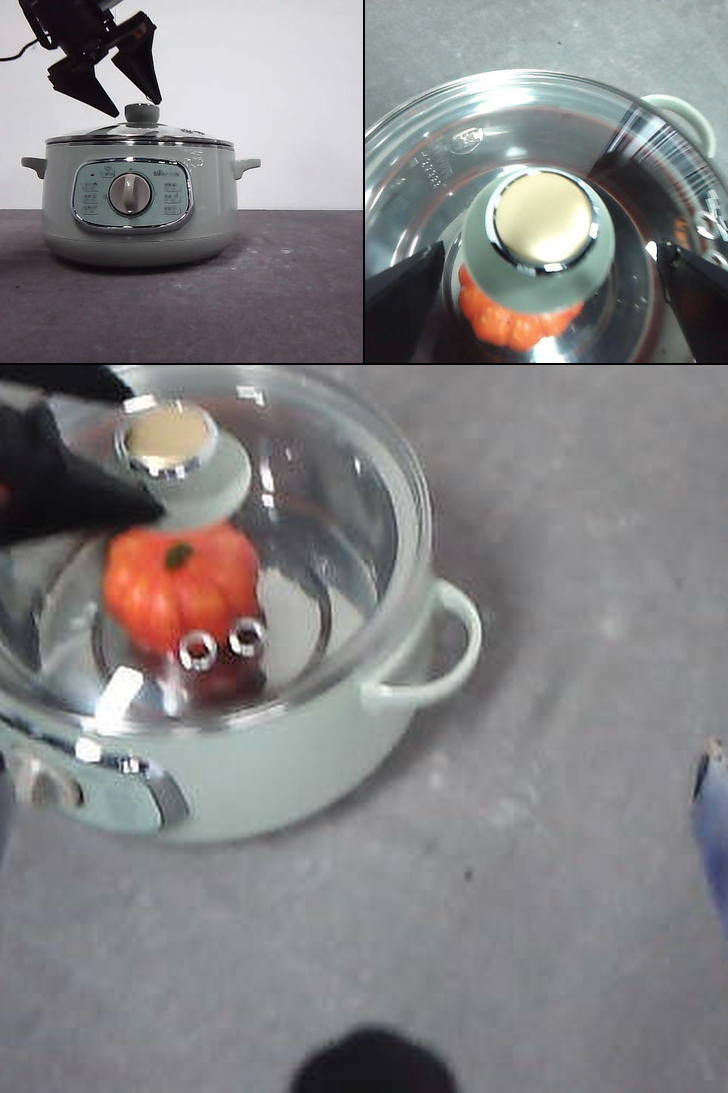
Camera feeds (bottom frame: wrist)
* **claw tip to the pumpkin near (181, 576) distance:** 0.372 m
